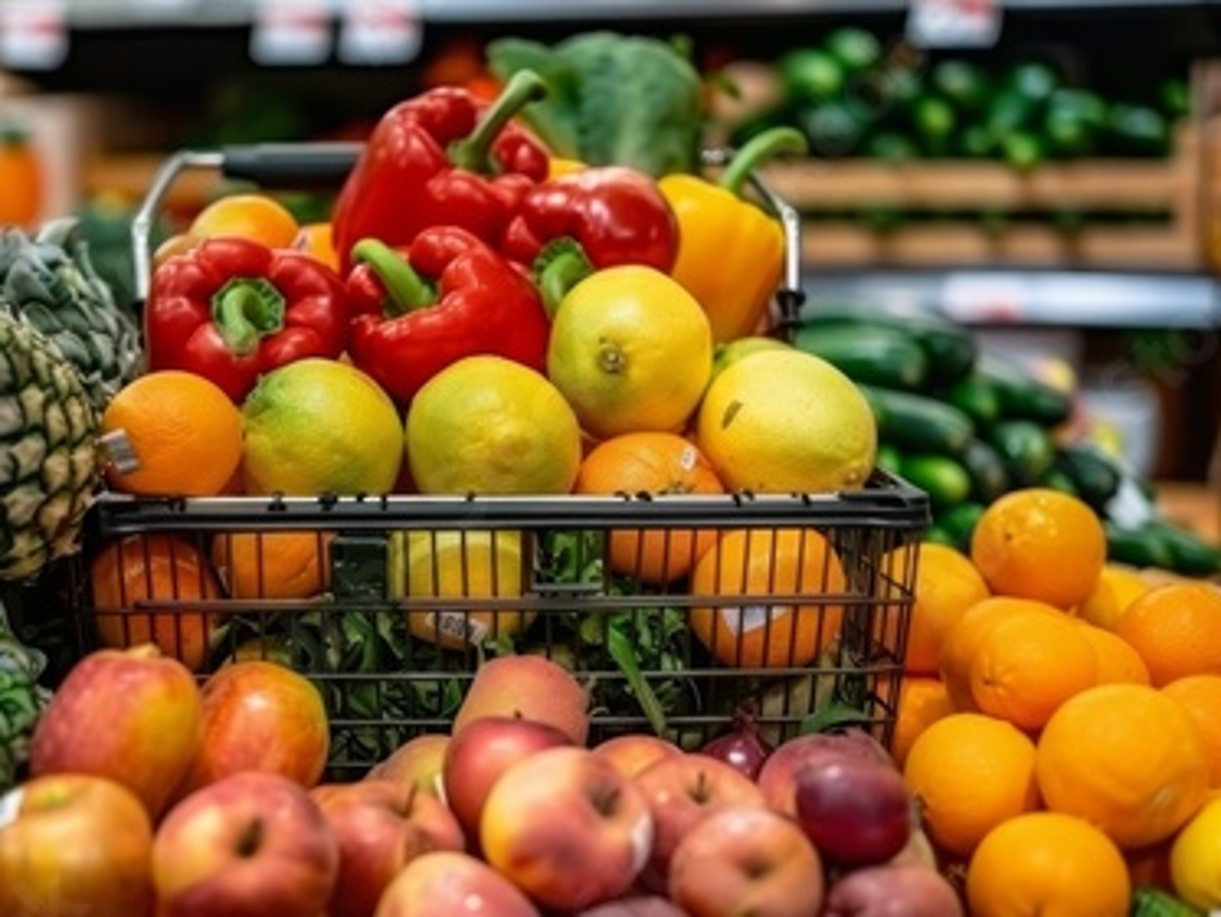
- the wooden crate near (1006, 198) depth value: 8.4 feet.
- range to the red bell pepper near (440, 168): 4.7 feet.
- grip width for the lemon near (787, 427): 0.2 feet.
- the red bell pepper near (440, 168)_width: 0.3 feet.
